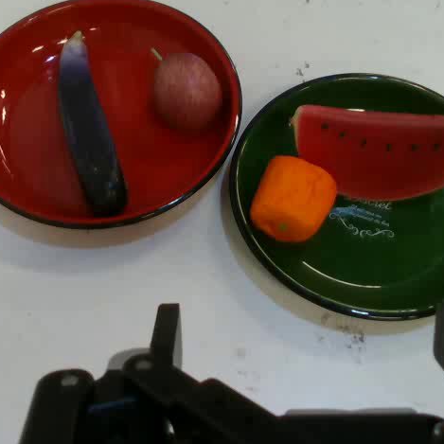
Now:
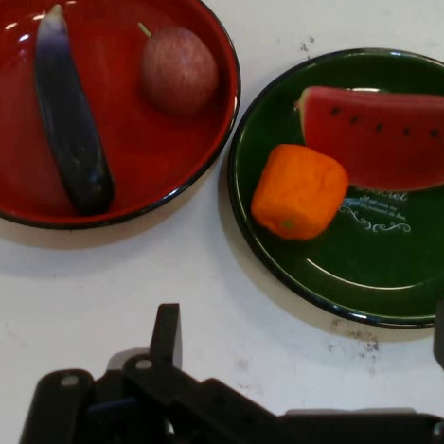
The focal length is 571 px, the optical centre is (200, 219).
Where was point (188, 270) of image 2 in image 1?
[193, 268]
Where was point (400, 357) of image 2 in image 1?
[383, 348]
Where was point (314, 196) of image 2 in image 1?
[306, 201]
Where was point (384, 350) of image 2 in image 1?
[369, 342]
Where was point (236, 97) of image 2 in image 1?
[237, 114]
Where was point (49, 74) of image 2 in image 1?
[71, 92]
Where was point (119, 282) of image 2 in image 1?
[130, 278]
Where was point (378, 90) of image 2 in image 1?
[364, 109]
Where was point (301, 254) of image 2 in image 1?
[295, 255]
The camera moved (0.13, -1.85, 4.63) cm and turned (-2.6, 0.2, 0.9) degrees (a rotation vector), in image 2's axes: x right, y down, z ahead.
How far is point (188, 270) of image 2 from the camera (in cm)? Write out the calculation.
In image 1: (193, 268)
Lens distortion: small
Corrected for the turn = (193, 268) rotated by (2.6, -0.2, -0.9) degrees = (192, 242)
Parallax in y = 242 - 270 = -28 px
Pixels from centre = 242 - 219 = 23 px
Depth = (focal length · move down - pixels from centre · move ahead) / parallax = (571 · (-1.85) - 23 · 4.63) / (-28) = (-1056.35 - 106.49) / (-28) = -1162.84 / (-28) = 41.5 cm
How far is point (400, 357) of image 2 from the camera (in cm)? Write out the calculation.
In image 1: (383, 348)
Lens distortion: small
Corrected for the turn = (383, 348) rotated by (2.6, -0.2, -0.9) degrees = (381, 318)
Parallax in y = 318 - 357 = -39 px
Pixels from centre = 318 - 219 = 99 px
Depth = (focal length · move down - pixels from centre · move ahead) / parallax = (571 · (-1.85) - 99 · 4.63) / (-39) = (-1056.35 - 458.37) / (-39) = -1514.72 / (-39) = 38.8 cm
